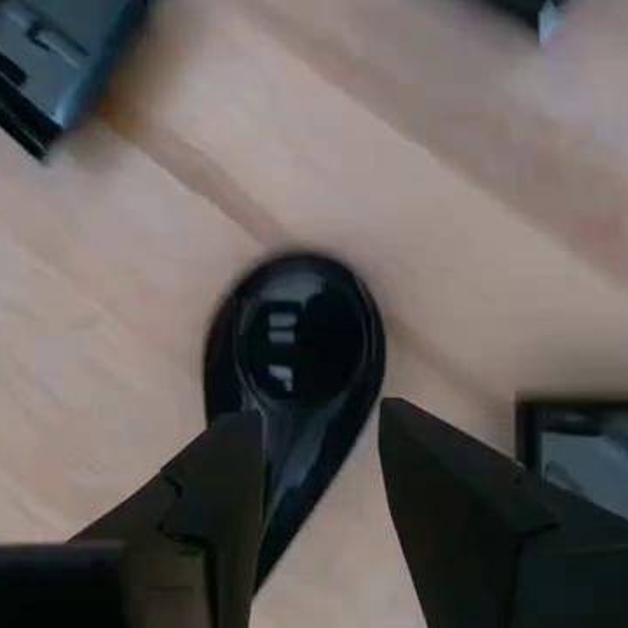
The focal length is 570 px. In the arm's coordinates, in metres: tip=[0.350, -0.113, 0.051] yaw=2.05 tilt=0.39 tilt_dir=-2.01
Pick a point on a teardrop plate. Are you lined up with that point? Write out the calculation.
Teardrop plate: pixel (293, 351)
Spot straight below the gripper: (342, 383)
Offset right in the image ≈ -0.014 m
Offset up in the image ≈ 0.008 m
Image right, in the arm's axes = (cos(yaw), sin(yaw)) = (cos(2.05), sin(2.05)) = (-0.461, 0.887)
Image up, in the arm's axes = (-sin(yaw), cos(yaw)) = (-0.887, -0.461)
Move = offset right × image right + offset up × image up = -0.014 × (-0.461, 0.887) + 0.008 × (-0.887, -0.461) = (-0.001, -0.016) m
Target = tip + move = (0.350, -0.113) + (-0.001, -0.016) = (0.349, -0.129) m
Distance to move = √((-0.001)² + (-0.016)²) = 0.016 m
Lined up (within 0.02 m)? 0.016 < 0.02, so yes
